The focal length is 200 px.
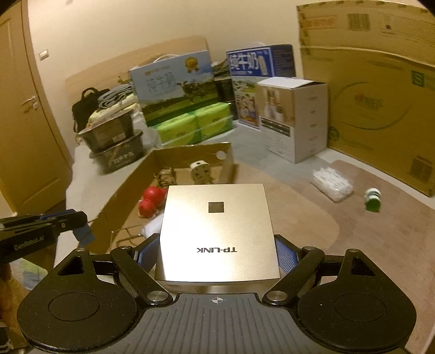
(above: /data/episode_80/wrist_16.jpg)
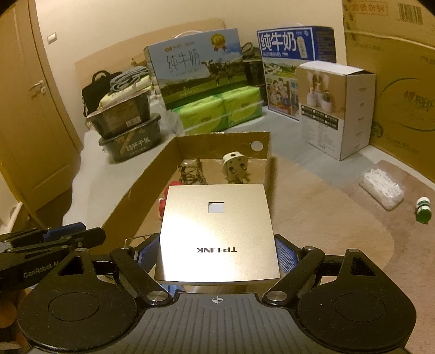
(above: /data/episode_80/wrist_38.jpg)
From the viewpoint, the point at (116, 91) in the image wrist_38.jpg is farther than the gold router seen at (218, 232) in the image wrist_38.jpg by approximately 84 centimeters.
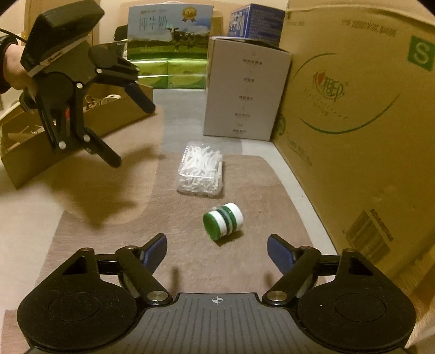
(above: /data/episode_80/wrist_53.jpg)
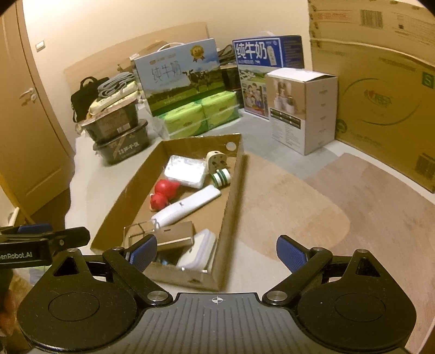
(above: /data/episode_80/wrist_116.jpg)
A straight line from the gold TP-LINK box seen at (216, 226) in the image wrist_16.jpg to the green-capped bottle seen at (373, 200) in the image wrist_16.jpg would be 32 centimeters long.
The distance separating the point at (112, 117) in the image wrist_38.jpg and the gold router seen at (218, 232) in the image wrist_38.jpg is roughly 51 centimeters.
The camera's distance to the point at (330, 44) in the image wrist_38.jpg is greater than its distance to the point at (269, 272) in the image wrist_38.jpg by 24 centimeters.
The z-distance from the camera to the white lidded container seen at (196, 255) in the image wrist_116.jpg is 25 centimeters.
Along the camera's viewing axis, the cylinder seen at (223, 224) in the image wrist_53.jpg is 20 centimeters out.
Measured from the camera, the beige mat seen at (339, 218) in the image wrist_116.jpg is 31 centimeters away.
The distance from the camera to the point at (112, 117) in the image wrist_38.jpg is 49 centimeters.
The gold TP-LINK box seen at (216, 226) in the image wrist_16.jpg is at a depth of 13 centimeters.
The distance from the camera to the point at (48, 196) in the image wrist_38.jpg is 145 centimeters.
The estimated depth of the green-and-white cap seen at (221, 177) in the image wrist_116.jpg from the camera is 41 centimeters.
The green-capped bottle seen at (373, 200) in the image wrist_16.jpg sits 28 centimeters from the camera.
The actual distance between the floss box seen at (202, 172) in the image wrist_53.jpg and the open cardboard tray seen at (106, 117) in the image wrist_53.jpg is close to 23 centimeters.
